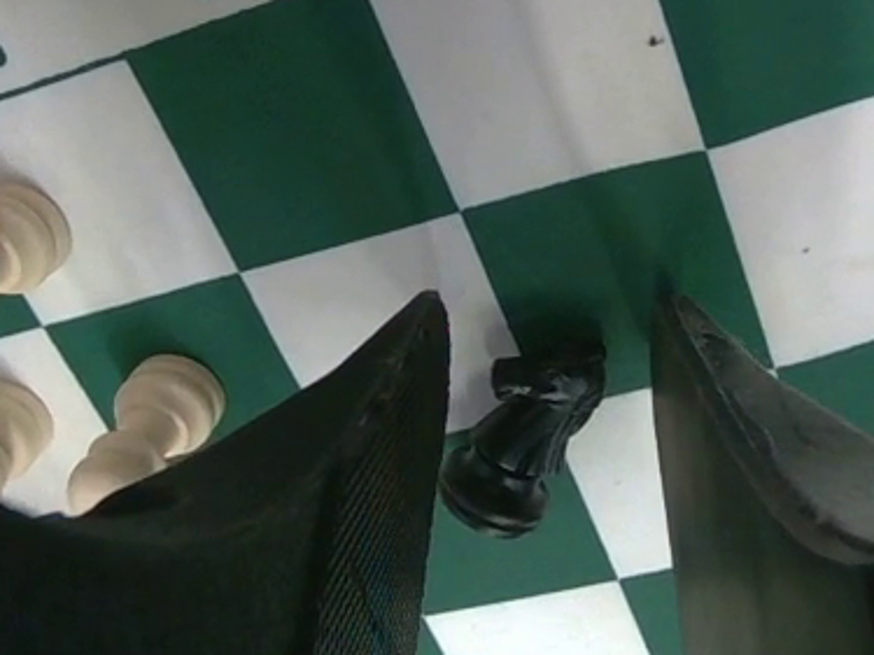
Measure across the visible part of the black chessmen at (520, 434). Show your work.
True size ≈ 2.9 cm
Edge pixels: (475, 527), (564, 345)
Apparent size = √((564 − 475)² + (527 − 345)²) = 203 px
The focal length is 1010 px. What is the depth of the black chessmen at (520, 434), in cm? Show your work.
Depth = focal length × true size / apparent size = 1010 × 2.9 / 203 = 14.4 cm
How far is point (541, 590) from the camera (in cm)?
17.7
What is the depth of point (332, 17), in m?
0.14
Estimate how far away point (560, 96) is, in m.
0.14
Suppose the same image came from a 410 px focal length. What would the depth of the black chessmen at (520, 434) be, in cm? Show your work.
Depth = focal length × true size / apparent size = 410 × 2.9 / 203 = 5.9 cm
